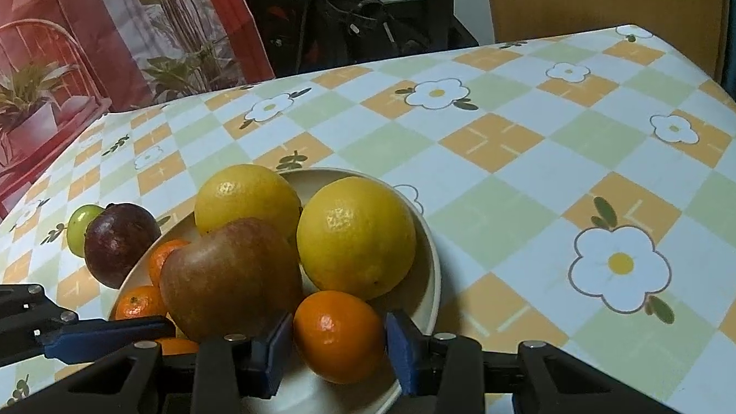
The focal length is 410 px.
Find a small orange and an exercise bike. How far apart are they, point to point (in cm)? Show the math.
Small orange: at (338, 331), depth ≈ 13.0 cm
Exercise bike: at (310, 26), depth ≈ 115.3 cm
Difference across the image ≈ 62.6 cm
Depth difference = 115.3 - 13.0 = 102.3 cm
Total distance = √(difference across the image² + depth difference²) = √(62.6² + 102.3²) = 119.9 cm
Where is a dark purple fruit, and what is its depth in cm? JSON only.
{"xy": [121, 234], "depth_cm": 24.7}
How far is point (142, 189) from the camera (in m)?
0.388
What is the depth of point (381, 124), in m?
0.332
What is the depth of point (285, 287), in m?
0.174
